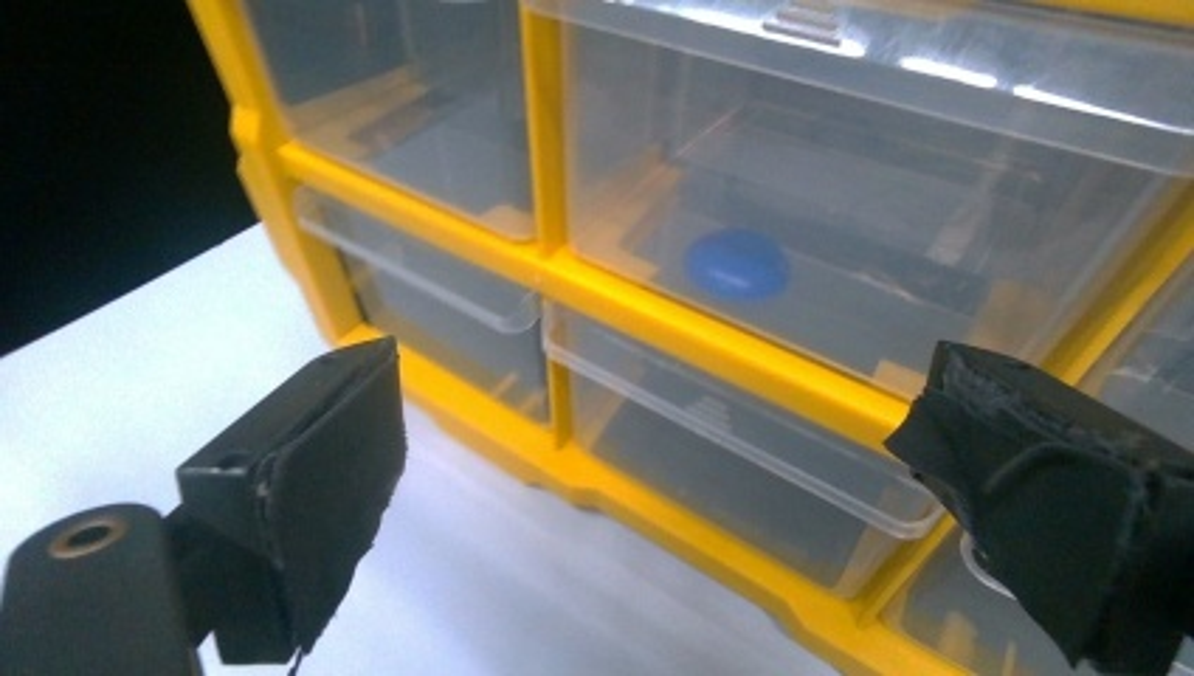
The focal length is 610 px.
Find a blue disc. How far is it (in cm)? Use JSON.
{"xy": [736, 263], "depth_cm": 14.2}
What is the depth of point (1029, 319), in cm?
11.0
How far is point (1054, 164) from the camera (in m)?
0.094
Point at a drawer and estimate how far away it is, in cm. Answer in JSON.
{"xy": [863, 514], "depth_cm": 14.8}
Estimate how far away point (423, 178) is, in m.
0.189
